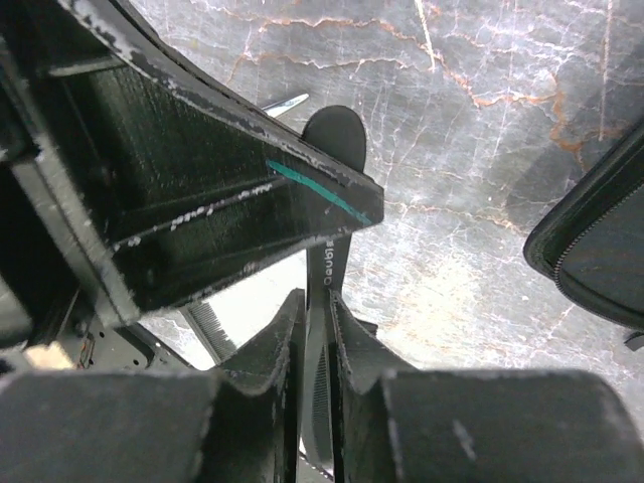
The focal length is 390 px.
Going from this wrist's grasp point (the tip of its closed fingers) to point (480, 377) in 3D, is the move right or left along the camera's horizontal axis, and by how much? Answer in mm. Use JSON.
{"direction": "right", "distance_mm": 16}

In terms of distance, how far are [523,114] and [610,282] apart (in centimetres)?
9.3

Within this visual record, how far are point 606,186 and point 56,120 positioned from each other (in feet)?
0.61

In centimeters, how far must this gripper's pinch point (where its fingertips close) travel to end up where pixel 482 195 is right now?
12.4

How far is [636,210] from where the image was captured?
180 mm

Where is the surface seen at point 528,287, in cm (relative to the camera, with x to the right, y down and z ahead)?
(12.0, 2.6, 22.6)

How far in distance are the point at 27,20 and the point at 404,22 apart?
18.0cm

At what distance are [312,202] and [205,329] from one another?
0.24 meters

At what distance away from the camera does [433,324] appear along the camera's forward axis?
0.830 feet

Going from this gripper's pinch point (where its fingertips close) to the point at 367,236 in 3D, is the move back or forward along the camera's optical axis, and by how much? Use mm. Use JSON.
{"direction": "forward", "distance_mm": 100}

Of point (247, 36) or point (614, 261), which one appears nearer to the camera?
point (614, 261)

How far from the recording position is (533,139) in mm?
201

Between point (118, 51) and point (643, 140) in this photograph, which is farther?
point (643, 140)

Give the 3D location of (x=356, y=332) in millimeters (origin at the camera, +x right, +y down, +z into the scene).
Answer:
(9, 23, 101)

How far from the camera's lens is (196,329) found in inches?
12.61

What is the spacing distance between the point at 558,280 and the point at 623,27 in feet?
0.39

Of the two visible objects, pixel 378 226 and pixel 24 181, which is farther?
pixel 378 226

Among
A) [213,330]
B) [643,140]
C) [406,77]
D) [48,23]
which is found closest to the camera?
[48,23]

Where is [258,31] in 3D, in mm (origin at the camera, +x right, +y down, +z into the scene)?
(-37, -124, 230)

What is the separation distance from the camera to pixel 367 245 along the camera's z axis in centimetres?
25.0

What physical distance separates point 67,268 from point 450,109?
7.50 inches

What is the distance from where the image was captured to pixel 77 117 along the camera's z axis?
8.2 centimetres

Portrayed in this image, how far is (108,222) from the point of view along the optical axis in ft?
0.30

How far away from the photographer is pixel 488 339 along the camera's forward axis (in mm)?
244

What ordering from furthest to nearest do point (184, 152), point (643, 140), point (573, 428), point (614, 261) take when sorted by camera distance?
point (614, 261), point (643, 140), point (184, 152), point (573, 428)

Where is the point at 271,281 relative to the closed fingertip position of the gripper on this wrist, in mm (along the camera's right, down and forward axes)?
(-33, 7, 135)

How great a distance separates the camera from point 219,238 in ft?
0.36
